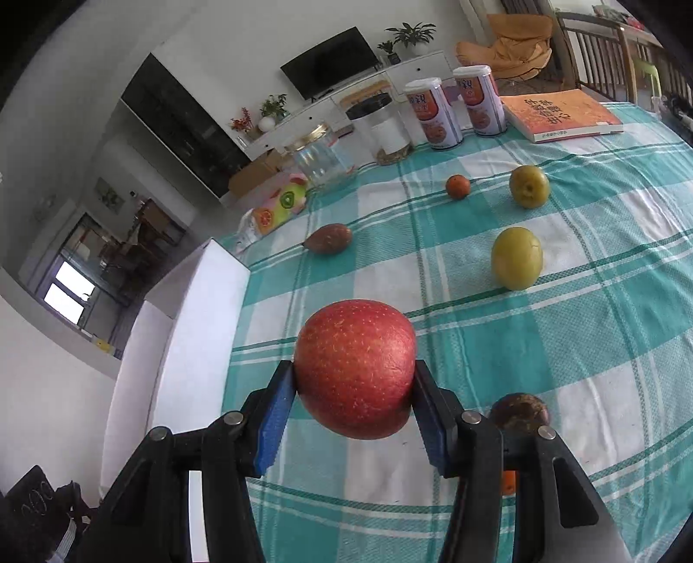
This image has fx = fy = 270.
[request] Suppose scene points in front of the lens get negative z values. Which object's z is the minimum of the two, the red apple or the small orange fruit @ (458,186)?
[reply] the small orange fruit
[request] Using top-left origin pixel coordinates, which of the small orange fruit @ (458,186) or the red apple has the minimum vertical coordinate?
[reply] the small orange fruit
[request] Would a depth camera at this viewpoint give the small orange fruit @ (458,186) a greater depth reading than the red apple?
[reply] yes
